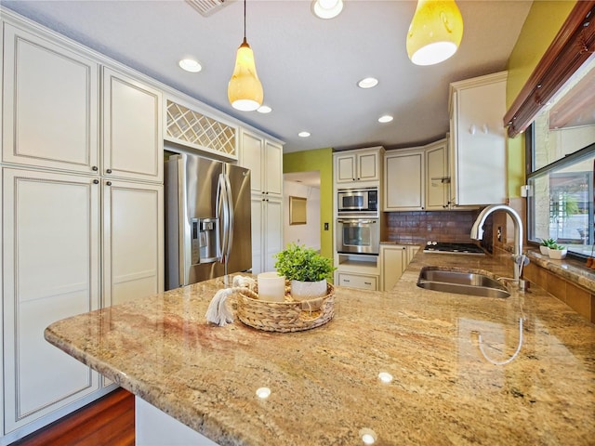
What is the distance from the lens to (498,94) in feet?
5.83

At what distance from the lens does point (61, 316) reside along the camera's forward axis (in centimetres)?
150

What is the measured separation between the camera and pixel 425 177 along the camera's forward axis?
355cm

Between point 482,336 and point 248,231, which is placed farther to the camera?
point 248,231

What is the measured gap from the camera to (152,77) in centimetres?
195

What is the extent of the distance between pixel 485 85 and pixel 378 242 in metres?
2.20

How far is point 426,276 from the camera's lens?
5.78 feet

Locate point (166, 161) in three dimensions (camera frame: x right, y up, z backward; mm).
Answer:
(-1061, 502, -2104)

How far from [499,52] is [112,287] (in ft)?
9.58

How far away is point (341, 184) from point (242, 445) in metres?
3.63

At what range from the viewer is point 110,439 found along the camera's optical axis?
4.76 ft

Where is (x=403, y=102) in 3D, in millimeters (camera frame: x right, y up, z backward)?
(972, 1100, -2365)

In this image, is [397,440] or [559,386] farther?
[559,386]

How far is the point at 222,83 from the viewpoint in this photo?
2039 millimetres

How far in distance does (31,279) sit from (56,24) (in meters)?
1.41

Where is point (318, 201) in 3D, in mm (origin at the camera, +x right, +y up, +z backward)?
(558, 582, -6902)

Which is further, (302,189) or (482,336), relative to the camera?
(302,189)

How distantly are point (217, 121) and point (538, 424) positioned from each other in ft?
8.86

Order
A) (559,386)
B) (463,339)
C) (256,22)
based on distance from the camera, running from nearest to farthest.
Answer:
1. (559,386)
2. (463,339)
3. (256,22)

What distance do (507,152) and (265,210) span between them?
2275 millimetres

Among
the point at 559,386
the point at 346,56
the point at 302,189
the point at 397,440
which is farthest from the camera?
the point at 302,189

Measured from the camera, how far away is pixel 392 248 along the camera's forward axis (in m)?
3.51

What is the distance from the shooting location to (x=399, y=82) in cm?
201
